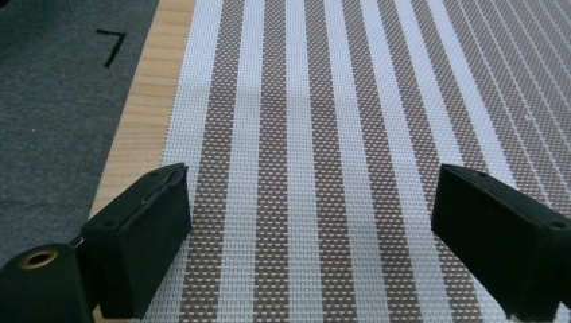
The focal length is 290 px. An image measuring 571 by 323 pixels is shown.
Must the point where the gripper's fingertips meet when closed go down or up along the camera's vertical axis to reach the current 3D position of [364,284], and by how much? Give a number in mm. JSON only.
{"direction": "down", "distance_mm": 34}

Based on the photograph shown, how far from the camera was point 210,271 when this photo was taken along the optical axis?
3.74 inches

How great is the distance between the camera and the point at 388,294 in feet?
0.323

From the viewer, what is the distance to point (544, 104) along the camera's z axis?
0.153m

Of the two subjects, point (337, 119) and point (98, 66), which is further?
point (98, 66)

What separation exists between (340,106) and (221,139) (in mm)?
55

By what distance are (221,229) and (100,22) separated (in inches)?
49.49

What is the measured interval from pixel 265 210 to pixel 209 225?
20 millimetres

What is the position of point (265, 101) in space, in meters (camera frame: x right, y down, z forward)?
(-0.009, -0.027, 0.130)

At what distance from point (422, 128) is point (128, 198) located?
0.122 m

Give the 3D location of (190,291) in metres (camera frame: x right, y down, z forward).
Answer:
(-0.030, 0.041, 0.091)

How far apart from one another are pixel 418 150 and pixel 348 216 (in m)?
0.047

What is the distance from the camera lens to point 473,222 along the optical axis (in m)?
0.076

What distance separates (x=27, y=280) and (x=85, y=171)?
35.21 inches

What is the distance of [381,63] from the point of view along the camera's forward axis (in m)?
0.150

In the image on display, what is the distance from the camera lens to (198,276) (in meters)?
0.094

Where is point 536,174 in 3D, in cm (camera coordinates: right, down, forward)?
(11.3, 0.6, 13.0)

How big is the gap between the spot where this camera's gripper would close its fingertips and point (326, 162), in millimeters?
12

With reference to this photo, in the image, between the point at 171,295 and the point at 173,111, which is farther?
the point at 173,111

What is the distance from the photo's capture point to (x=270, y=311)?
9.2 centimetres

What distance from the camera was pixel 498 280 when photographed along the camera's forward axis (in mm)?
69

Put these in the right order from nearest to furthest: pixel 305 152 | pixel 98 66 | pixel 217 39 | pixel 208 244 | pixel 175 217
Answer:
pixel 175 217
pixel 208 244
pixel 305 152
pixel 217 39
pixel 98 66

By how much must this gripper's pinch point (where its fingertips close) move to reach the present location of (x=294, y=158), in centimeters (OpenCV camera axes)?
(-0.6, -0.9, 0.5)

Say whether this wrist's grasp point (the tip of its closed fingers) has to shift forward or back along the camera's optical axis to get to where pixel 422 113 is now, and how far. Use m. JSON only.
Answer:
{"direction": "forward", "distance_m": 0.025}

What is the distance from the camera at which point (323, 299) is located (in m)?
0.095

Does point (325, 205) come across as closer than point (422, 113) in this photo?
Yes

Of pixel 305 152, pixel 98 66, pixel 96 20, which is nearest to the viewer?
pixel 305 152
